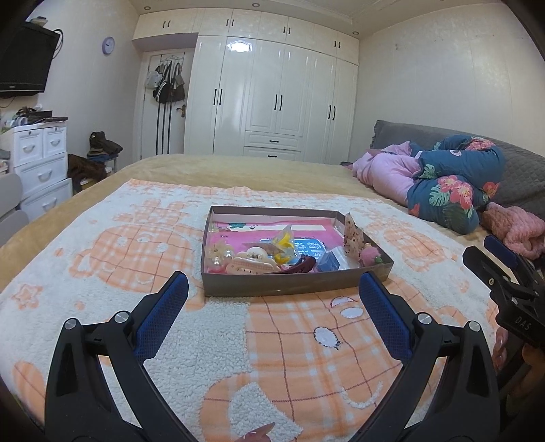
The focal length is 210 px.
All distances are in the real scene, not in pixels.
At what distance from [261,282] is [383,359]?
0.571 feet

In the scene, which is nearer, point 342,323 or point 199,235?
point 342,323

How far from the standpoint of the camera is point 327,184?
1.03 m

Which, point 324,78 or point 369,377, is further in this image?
point 324,78

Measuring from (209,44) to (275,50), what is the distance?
0.88 metres

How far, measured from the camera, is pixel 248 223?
458 millimetres

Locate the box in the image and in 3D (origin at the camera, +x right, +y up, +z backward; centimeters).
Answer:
[296, 282], at (3.2, -8.6, -26.3)

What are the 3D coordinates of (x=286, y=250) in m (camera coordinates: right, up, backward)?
(0.023, -0.052, -0.328)

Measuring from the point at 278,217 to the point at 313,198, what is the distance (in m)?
0.28

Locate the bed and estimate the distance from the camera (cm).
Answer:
(102, 258), 25.5 cm

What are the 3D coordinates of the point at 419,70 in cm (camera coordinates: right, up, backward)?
(158.7, 158.1, -141.6)

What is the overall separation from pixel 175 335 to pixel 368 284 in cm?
18.9

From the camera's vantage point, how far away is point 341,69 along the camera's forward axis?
242.1cm

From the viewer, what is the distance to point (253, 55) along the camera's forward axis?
2.15m

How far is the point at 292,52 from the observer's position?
2.21 metres

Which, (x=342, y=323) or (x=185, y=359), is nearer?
(x=185, y=359)

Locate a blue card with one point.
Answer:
[312,250]

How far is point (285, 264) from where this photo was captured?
328 millimetres

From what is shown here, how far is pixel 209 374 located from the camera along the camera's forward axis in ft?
0.46

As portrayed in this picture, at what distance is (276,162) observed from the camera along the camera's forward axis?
5.048 ft
